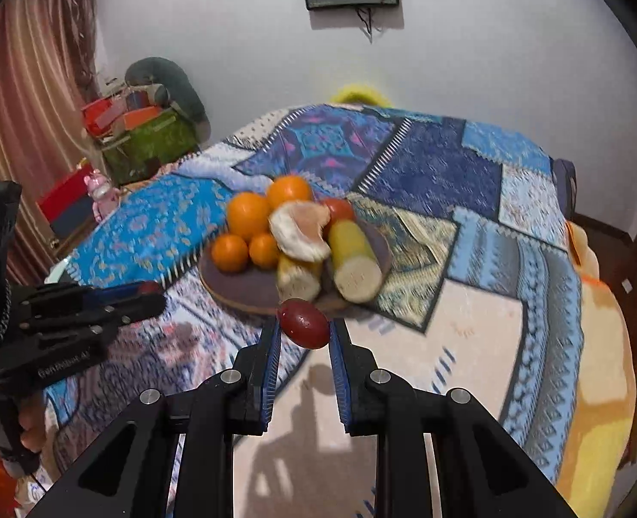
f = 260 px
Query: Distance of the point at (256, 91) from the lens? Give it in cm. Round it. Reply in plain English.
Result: From the viewpoint of this photo, the point at (256, 91) is 117 cm away.
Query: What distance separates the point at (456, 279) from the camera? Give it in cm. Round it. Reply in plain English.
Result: The z-distance from the camera to the point at (456, 279) is 24 cm.
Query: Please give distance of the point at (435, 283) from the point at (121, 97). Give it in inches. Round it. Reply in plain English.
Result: The distance of the point at (435, 283) from the point at (121, 97) is about 70 in.
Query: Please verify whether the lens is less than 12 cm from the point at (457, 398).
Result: yes
